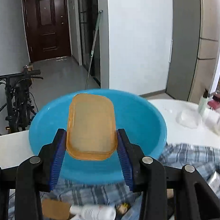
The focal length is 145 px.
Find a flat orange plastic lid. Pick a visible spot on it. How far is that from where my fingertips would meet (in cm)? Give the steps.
Where the fingertips would meet: pixel (90, 132), depth ≈ 13.1 cm
Flat orange plastic lid: pixel (91, 126), depth ≈ 11.6 cm
Ahead = object depth − fingertip depth = 11.6 − 13.1 = -1.5 cm
Right of the fingertips ≈ 0.1 cm
Down from the fingertips ≈ -0.9 cm
Straight-line distance = √(ahead² + right² + down²) = √((-1.5)² + 0.1² + (-0.9)²) = 1.8 cm
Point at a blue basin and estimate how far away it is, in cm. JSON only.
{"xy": [141, 122], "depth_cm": 41.1}
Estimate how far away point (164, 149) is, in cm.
36.2
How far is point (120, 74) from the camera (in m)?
1.698
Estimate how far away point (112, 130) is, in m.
0.118
